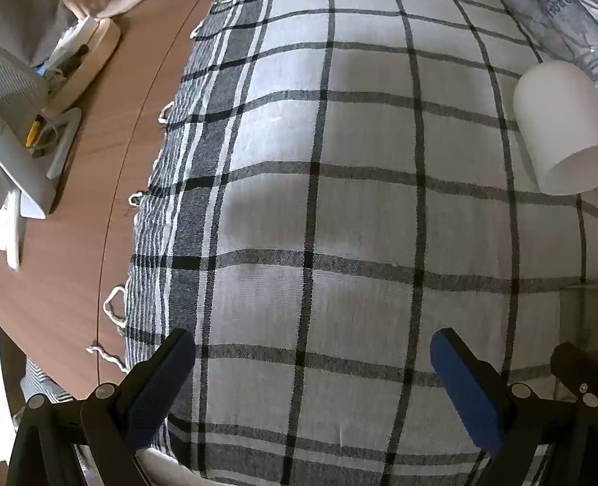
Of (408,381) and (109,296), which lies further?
(109,296)

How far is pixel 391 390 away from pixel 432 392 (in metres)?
0.023

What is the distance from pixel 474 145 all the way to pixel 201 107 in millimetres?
191

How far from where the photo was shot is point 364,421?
0.133m

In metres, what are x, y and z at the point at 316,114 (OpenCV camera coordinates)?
(0.010, -0.081, 0.170)

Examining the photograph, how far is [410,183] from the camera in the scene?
0.150 metres

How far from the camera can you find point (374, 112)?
0.531 feet

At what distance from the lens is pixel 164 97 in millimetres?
217

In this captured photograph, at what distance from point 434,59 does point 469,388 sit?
204 mm

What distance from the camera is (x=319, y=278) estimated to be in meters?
0.153

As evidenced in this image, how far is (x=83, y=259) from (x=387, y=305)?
0.836ft

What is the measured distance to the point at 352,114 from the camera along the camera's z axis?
0.165 metres

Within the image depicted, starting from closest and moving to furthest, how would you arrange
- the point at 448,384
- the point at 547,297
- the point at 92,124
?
the point at 448,384
the point at 547,297
the point at 92,124

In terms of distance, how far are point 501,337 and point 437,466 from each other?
8.6 cm

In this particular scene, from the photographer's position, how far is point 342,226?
155 mm

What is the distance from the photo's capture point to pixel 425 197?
0.482 ft

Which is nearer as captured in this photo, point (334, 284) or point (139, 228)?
point (334, 284)

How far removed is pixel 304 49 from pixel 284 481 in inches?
11.83

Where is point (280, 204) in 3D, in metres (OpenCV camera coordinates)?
(-0.010, -0.022, 0.165)

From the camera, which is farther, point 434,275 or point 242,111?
point 242,111

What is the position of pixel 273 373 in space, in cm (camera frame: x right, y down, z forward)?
(-1.5, 7.3, 15.0)

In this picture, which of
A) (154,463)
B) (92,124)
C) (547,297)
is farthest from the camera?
(92,124)

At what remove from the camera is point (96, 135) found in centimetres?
23.7
